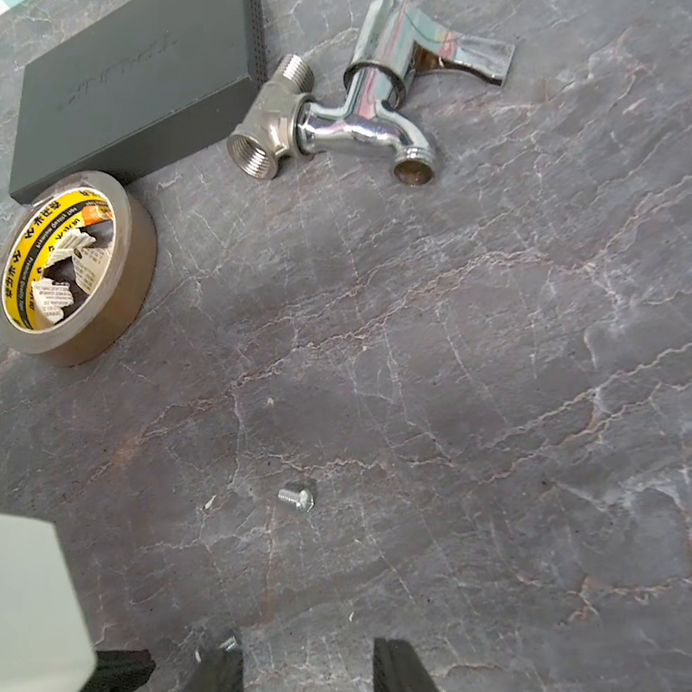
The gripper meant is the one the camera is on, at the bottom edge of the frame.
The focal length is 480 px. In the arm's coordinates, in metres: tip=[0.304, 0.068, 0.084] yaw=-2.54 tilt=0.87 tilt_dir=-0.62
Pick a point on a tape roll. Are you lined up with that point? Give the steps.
Tape roll: pixel (69, 297)
Spot straight below the gripper: (393, 646)
Gap right in the picture ≈ -0.170 m
Gap up in the picture ≈ 0.158 m
Picture right, in the arm's axes = (cos(yaw), sin(yaw)) = (cos(-2.54), sin(-2.54)) = (-0.824, -0.566)
Picture up, in the arm's axes = (-sin(yaw), cos(yaw)) = (0.566, -0.824)
Move = gap right × picture right + gap up × picture up = -0.170 × (-0.824, -0.566) + 0.158 × (0.566, -0.824) = (0.230, -0.034) m
Target = tip + move = (0.304, 0.068) + (0.230, -0.034) = (0.534, 0.034) m
Distance to move = √(0.230² + (-0.034)²) = 0.232 m
Lined up (within 0.02 m)? 0.232 ≥ 0.02, so no
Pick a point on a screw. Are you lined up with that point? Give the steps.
Screw: pixel (296, 495)
Spot straight below the gripper: (393, 646)
Gap right in the picture ≈ -0.034 m
Gap up in the picture ≈ 0.049 m
Picture right, in the arm's axes = (cos(yaw), sin(yaw)) = (cos(-2.54), sin(-2.54)) = (-0.824, -0.566)
Picture up, in the arm's axes = (-sin(yaw), cos(yaw)) = (0.566, -0.824)
Move = gap right × picture right + gap up × picture up = -0.034 × (-0.824, -0.566) + 0.049 × (0.566, -0.824) = (0.056, -0.021) m
Target = tip + move = (0.304, 0.068) + (0.056, -0.021) = (0.360, 0.047) m
Distance to move = √(0.056² + (-0.021)²) = 0.060 m
Lined up (within 0.02 m)? 0.060 ≥ 0.02, so no
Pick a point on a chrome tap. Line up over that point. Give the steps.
Chrome tap: pixel (404, 45)
Spot straight below the gripper: (393, 646)
Gap right in the picture ≈ 0.022 m
Gap up in the picture ≈ 0.224 m
Picture right, in the arm's axes = (cos(yaw), sin(yaw)) = (cos(-2.54), sin(-2.54)) = (-0.824, -0.566)
Picture up, in the arm's axes = (-sin(yaw), cos(yaw)) = (0.566, -0.824)
Move = gap right × picture right + gap up × picture up = 0.022 × (-0.824, -0.566) + 0.224 × (0.566, -0.824) = (0.109, -0.197) m
Target = tip + move = (0.304, 0.068) + (0.109, -0.197) = (0.413, -0.129) m
Distance to move = √(0.109² + (-0.197)²) = 0.225 m
Lined up already (within 0.02 m)? 0.225 ≥ 0.02, so no
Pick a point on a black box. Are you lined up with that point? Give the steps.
Black box: pixel (149, 84)
Spot straight below the gripper: (393, 646)
Gap right in the picture ≈ -0.115 m
Gap up in the picture ≈ 0.260 m
Picture right, in the arm's axes = (cos(yaw), sin(yaw)) = (cos(-2.54), sin(-2.54)) = (-0.824, -0.566)
Picture up, in the arm's axes = (-sin(yaw), cos(yaw)) = (0.566, -0.824)
Move = gap right × picture right + gap up × picture up = -0.115 × (-0.824, -0.566) + 0.260 × (0.566, -0.824) = (0.242, -0.149) m
Target = tip + move = (0.304, 0.068) + (0.242, -0.149) = (0.546, -0.081) m
Distance to move = √(0.242² + (-0.149)²) = 0.284 m
Lined up (within 0.02 m)? 0.284 ≥ 0.02, so no
